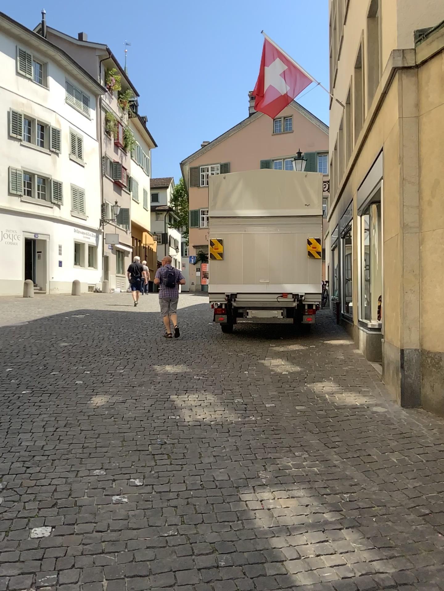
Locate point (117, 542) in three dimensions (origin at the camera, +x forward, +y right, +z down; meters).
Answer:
(2.67, -0.57, 1.35)

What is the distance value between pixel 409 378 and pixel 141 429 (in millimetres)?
2667

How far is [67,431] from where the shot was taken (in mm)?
4340

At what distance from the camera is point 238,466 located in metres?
3.68

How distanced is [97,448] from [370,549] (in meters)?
2.25

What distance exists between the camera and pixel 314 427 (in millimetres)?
4508

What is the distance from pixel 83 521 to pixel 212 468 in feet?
3.50

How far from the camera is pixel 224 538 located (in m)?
2.73

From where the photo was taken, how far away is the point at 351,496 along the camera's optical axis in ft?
10.6

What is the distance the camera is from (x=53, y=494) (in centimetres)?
319

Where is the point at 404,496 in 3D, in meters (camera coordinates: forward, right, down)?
(3.23, 1.19, 1.33)

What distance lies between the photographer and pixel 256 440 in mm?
4188

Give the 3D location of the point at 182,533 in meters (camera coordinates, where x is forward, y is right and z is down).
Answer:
(2.77, -0.23, 1.35)

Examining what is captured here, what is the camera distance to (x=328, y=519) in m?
2.95

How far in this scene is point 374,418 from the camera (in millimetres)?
4695
